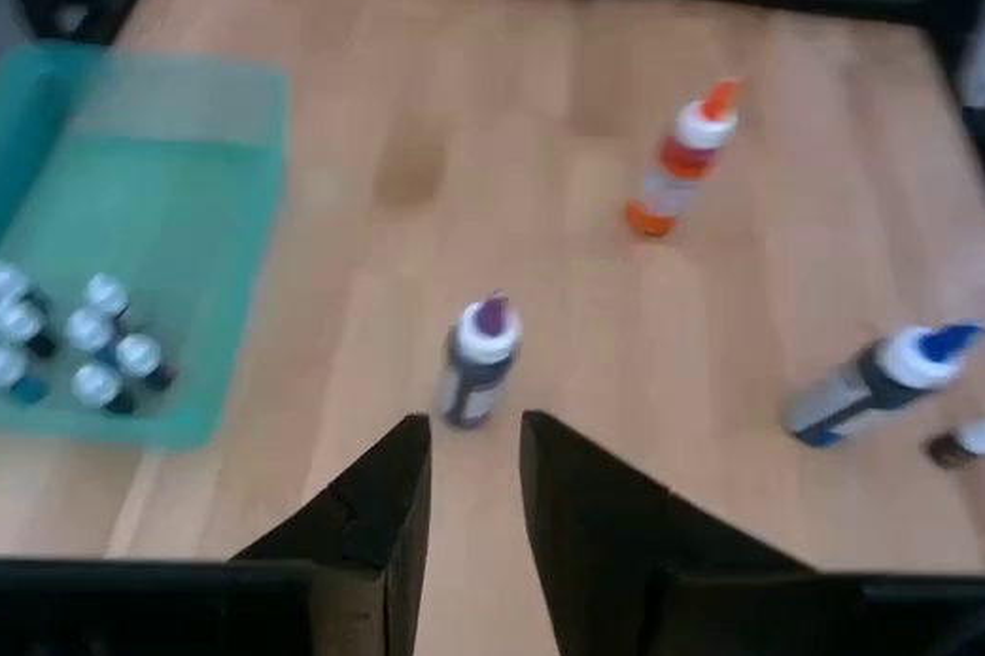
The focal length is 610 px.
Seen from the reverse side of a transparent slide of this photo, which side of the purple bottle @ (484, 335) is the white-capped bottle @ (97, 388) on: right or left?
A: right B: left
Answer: A
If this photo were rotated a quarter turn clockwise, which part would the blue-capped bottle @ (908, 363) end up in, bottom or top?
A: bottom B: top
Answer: A
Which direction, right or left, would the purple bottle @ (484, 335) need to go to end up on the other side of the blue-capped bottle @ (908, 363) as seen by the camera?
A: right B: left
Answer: A
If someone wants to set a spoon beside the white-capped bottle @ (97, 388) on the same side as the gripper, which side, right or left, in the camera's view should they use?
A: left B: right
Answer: B
